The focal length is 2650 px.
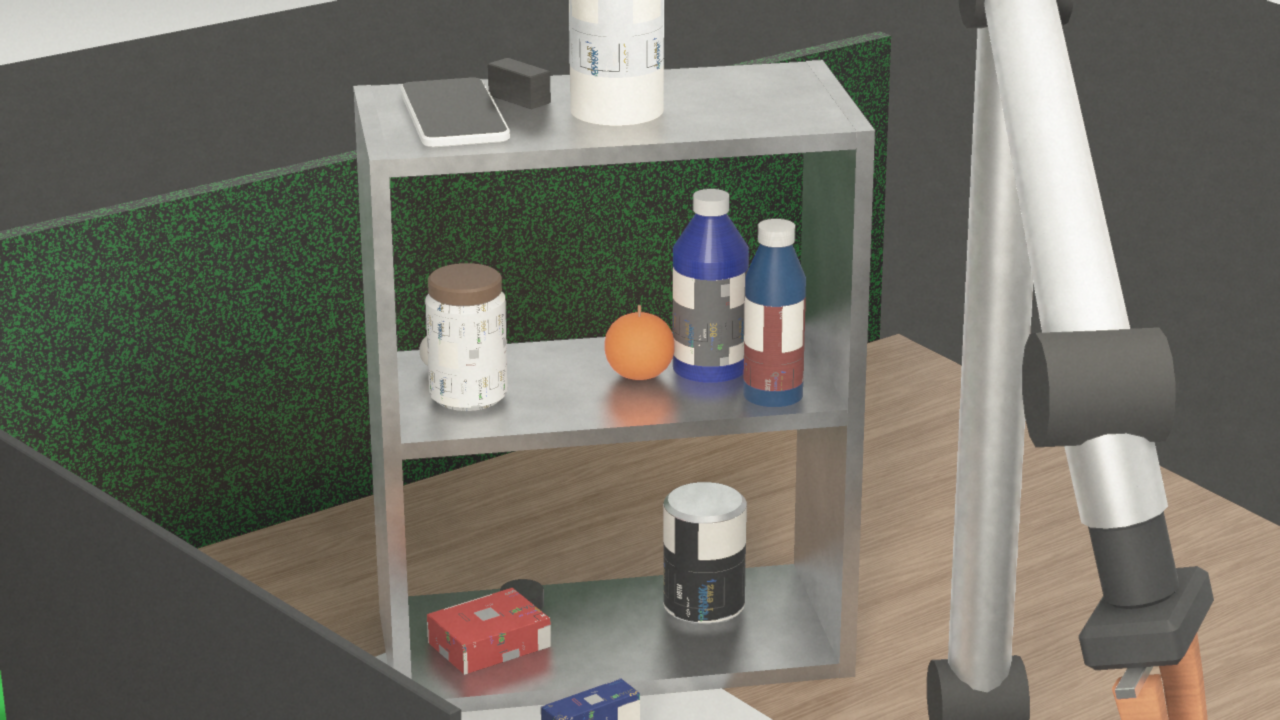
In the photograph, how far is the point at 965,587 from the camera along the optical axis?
193.9 centimetres

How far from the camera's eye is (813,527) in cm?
238.5

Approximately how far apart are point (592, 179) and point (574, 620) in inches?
21.43

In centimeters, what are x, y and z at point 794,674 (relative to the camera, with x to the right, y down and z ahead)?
(13.5, 27.5, 231.5)

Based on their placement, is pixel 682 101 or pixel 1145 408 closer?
pixel 1145 408

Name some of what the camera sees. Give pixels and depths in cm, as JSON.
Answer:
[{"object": "bottle", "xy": [709, 293], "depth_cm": 223.3}, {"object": "phone", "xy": [454, 112], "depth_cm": 213.6}]

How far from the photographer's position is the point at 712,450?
2.74 m

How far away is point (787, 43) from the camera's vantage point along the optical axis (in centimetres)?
678.3

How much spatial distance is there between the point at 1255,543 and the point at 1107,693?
330mm

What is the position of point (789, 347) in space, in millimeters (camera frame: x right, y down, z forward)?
(124, -10, 2202)

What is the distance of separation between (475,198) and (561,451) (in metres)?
0.28

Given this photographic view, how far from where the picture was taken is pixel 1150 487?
1.38m

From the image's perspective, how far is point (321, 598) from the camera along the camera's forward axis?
245.7cm

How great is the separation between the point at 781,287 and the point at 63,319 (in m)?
0.69

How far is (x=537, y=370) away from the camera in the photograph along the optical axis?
2.29m

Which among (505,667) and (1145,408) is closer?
(1145,408)

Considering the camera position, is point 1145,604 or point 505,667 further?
point 505,667

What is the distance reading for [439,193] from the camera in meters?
2.63
